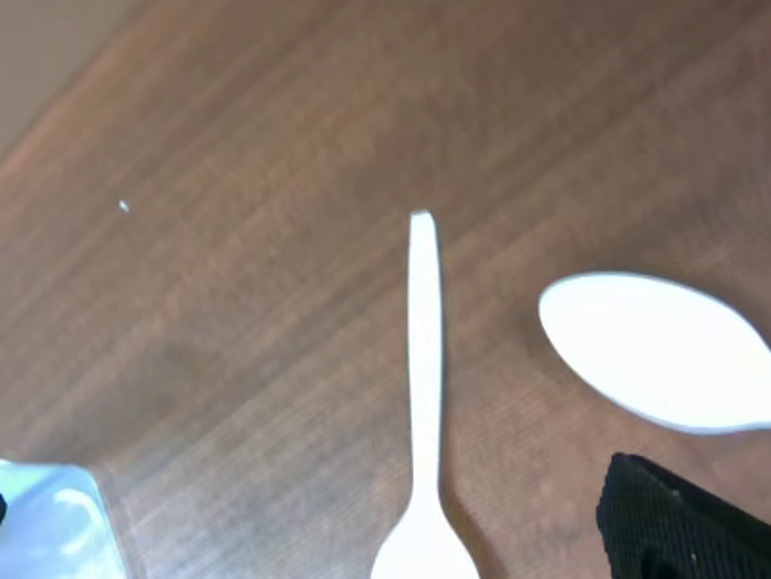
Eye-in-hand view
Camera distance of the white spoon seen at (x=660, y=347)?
The camera is 18.2 centimeters from the white spoon seen at (x=660, y=347).
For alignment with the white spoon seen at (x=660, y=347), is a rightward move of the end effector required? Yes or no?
Yes
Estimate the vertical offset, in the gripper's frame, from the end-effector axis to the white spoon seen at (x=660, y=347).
The TCP, moving up or down in gripper coordinates to center on the white spoon seen at (x=660, y=347), needs to go 3.0 centimeters down.
